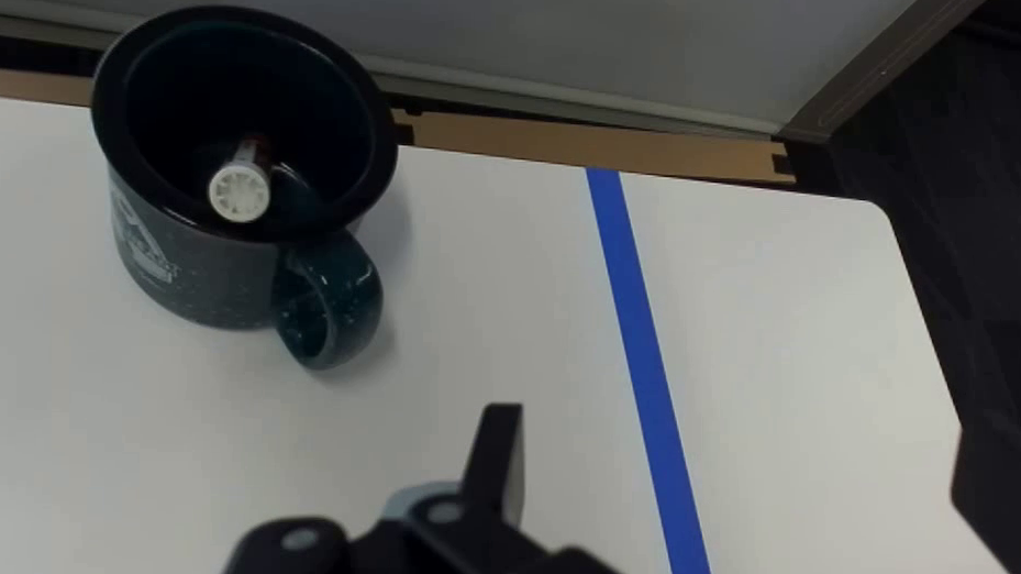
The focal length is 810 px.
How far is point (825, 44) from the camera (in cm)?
160.3
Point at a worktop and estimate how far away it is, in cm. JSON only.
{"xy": [492, 305], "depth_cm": 42.0}
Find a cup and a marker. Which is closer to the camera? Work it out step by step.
Cup: at (203, 269), depth ~ 30.3 cm
Marker: at (239, 190), depth ~ 26.9 cm
Depths: 26.9 < 30.3
Answer: marker
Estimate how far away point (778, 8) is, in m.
1.464
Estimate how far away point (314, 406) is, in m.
0.358
